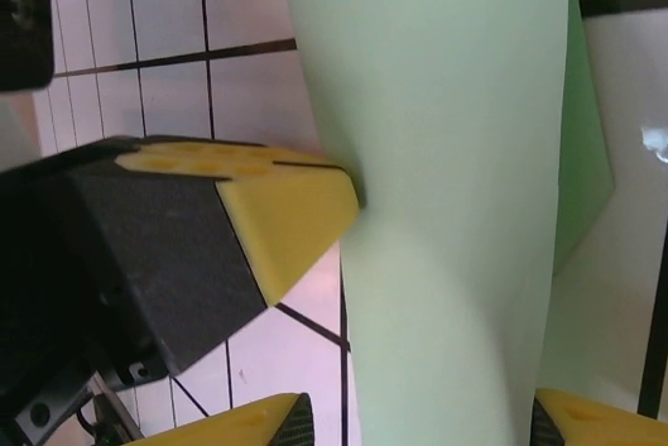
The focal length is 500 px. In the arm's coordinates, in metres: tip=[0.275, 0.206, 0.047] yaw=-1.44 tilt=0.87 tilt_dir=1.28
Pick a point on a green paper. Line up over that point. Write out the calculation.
Green paper: pixel (431, 28)
Spot straight below the gripper: (526, 362)
Offset right in the image ~ -0.026 m
Offset up in the image ~ 0.080 m
Image right, in the arm's axes = (cos(yaw), sin(yaw)) = (cos(-1.44), sin(-1.44)) = (0.130, -0.991)
Image up, in the arm's axes = (-sin(yaw), cos(yaw)) = (0.991, 0.130)
Move = offset right * image right + offset up * image up = -0.026 * (0.130, -0.991) + 0.080 * (0.991, 0.130) = (0.076, 0.036) m
Goal = tip + move = (0.275, 0.206) + (0.076, 0.036) = (0.351, 0.242) m
Distance to move = sqrt(0.076**2 + 0.036**2) = 0.084 m
Already lined up (within 0.02 m)? 0.084 >= 0.02, so no
